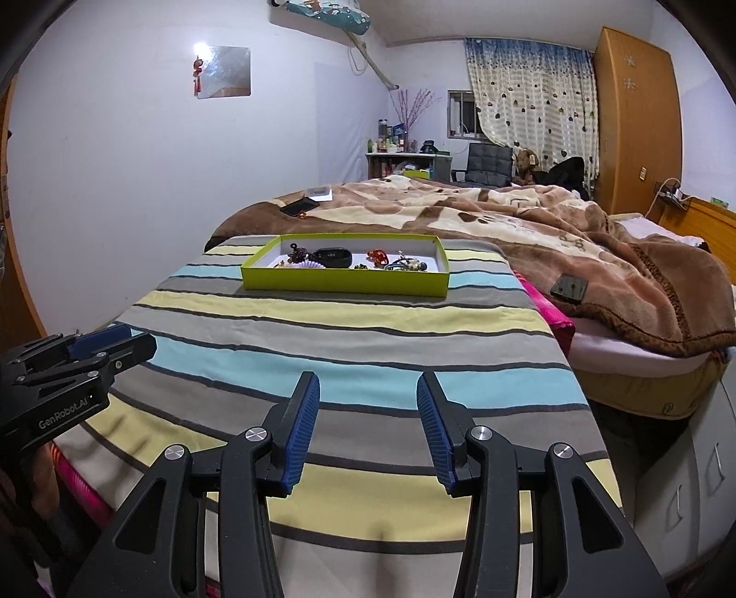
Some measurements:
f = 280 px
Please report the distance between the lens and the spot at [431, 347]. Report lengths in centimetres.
Looks like 26.0 cm.

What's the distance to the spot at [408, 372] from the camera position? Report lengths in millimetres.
Somewhere near 232 mm.

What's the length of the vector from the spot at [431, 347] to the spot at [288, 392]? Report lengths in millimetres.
Looks like 135 mm.

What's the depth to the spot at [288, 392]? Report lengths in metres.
0.214 m, roughly.

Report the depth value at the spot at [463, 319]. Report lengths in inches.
Approximately 11.6 in.

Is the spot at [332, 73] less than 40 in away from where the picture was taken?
No.

